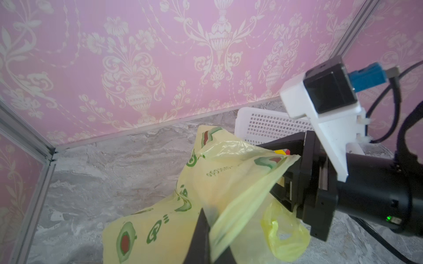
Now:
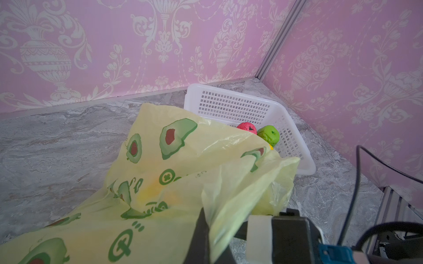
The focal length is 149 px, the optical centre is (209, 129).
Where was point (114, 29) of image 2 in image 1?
[181, 69]
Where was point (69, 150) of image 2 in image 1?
[148, 163]
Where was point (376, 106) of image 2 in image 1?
out of view
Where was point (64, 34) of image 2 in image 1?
[150, 79]
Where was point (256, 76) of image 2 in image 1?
hidden
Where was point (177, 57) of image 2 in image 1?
[228, 82]
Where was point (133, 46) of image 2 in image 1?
[193, 79]
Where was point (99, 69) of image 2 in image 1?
[168, 99]
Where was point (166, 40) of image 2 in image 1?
[219, 70]
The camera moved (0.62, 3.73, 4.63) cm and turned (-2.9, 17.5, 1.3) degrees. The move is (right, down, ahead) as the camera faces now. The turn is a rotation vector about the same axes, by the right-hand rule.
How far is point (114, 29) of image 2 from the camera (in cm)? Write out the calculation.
In image 1: (181, 69)
Lens distortion: small, but non-square pixels can throw off triangulation
Estimated depth ≈ 37.7 cm
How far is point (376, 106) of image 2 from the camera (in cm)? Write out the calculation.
In image 1: out of view, so can't triangulate
Estimated depth ≈ 56.2 cm
